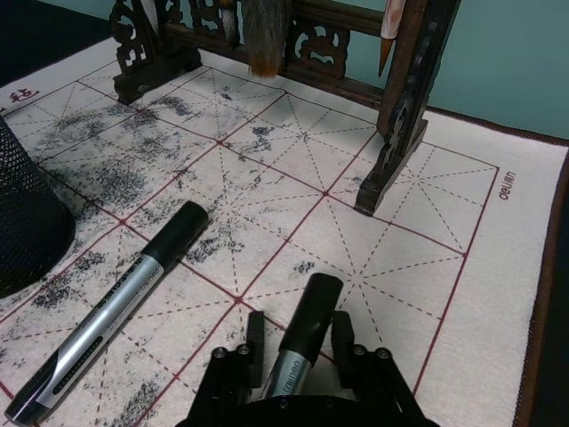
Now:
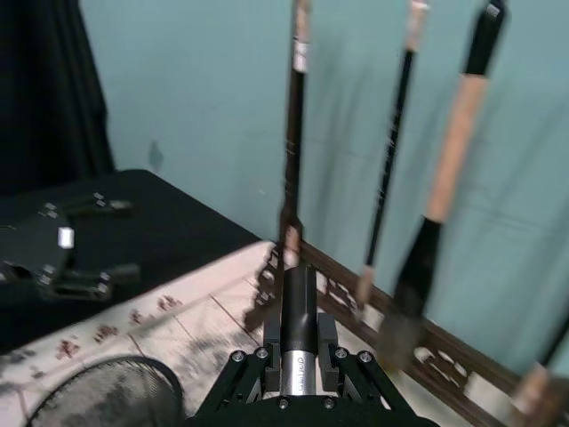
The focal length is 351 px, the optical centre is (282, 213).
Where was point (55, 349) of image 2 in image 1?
out of view
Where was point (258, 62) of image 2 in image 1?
out of view
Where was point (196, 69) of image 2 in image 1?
out of view
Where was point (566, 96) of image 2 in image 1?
out of view
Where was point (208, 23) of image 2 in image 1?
out of view
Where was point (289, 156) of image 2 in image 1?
out of view
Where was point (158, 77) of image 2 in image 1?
out of view
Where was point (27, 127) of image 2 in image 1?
out of view
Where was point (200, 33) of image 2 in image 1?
out of view
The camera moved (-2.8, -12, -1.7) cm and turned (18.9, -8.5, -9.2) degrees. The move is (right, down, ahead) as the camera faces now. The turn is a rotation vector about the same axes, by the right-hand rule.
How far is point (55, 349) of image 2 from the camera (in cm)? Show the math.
In image 1: out of view, so can't triangulate
Depth by eye: about 48.3 cm
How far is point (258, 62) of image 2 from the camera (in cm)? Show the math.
In image 1: out of view, so can't triangulate
Depth by eye: about 64.5 cm
